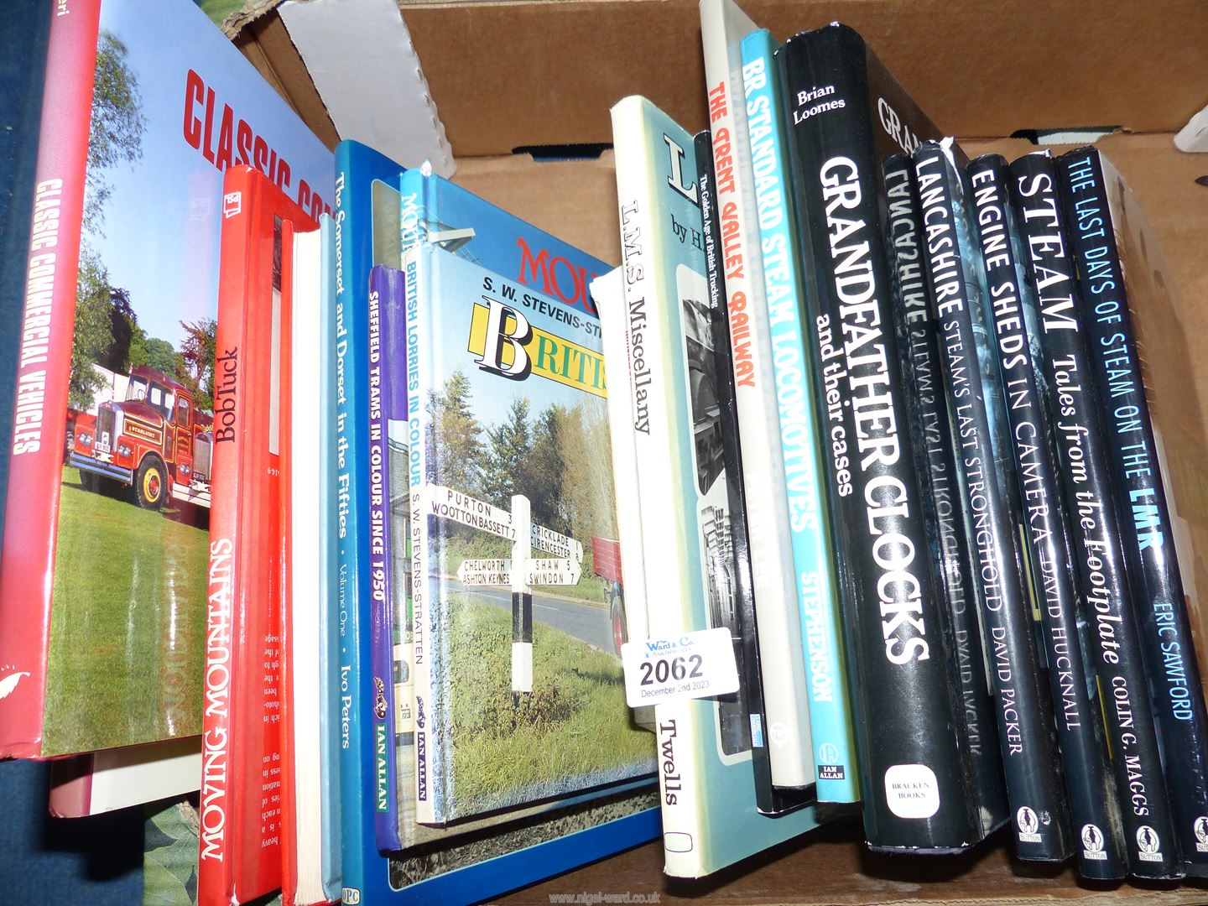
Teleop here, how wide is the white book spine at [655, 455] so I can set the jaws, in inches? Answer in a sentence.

From the image, the width of the white book spine at [655, 455] is estimated at 0.7 in.

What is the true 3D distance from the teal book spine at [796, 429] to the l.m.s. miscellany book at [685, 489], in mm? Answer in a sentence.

As the crow flies, the teal book spine at [796, 429] to the l.m.s. miscellany book at [685, 489] is 45 mm.

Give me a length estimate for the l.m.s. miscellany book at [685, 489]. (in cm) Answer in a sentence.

The maximum extent of the l.m.s. miscellany book at [685, 489] is roughly 27.9 cm.

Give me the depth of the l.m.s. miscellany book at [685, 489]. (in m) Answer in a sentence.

The l.m.s. miscellany book at [685, 489] is at a depth of 0.393 m.

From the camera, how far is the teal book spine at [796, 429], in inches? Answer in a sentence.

The camera is separated from the teal book spine at [796, 429] by 15.3 in.

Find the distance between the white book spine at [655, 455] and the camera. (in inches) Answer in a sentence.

Along the camera's viewing axis, the white book spine at [655, 455] is 15.5 in out.

